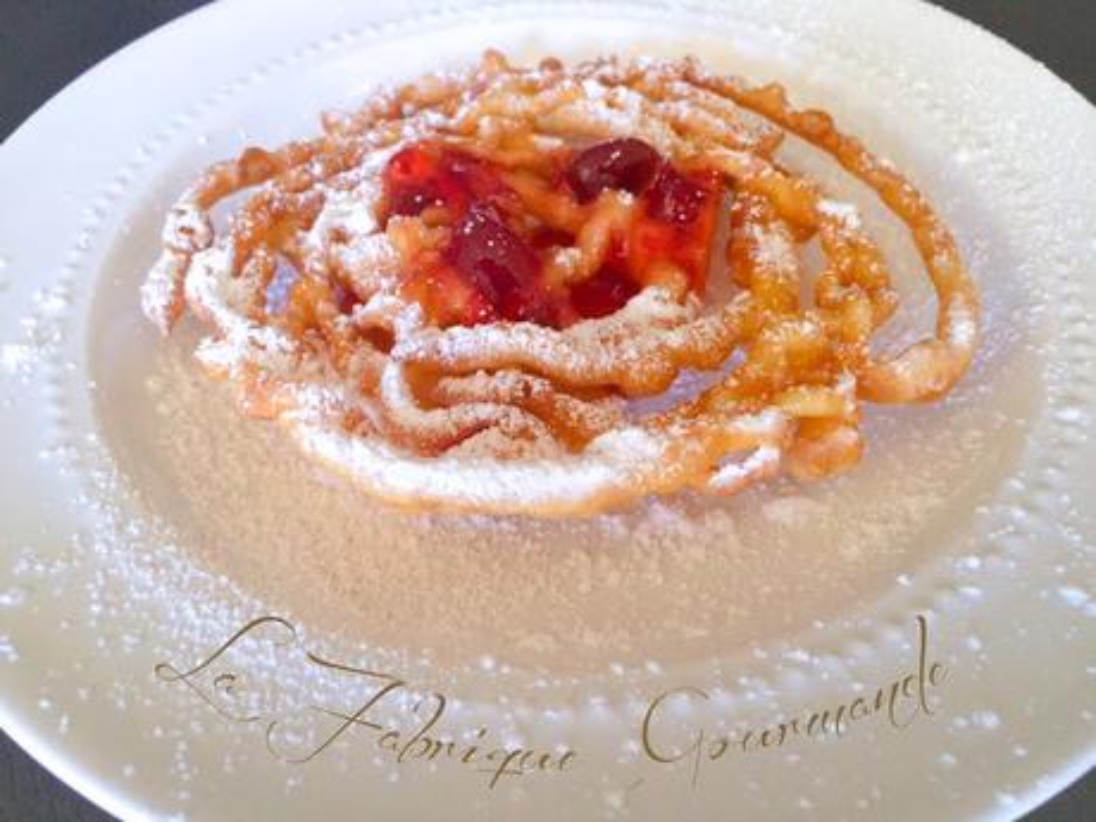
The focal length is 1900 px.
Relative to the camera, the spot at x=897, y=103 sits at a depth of 42 centimeters.
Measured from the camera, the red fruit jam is 37 centimeters away.
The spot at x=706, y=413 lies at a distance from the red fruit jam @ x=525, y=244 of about 5 centimeters.
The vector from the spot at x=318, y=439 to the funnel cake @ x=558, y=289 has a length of 6 centimeters.
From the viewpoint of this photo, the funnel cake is 37 centimeters away.
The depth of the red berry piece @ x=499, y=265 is 36 centimeters.
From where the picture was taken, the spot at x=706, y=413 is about 34 centimeters away.
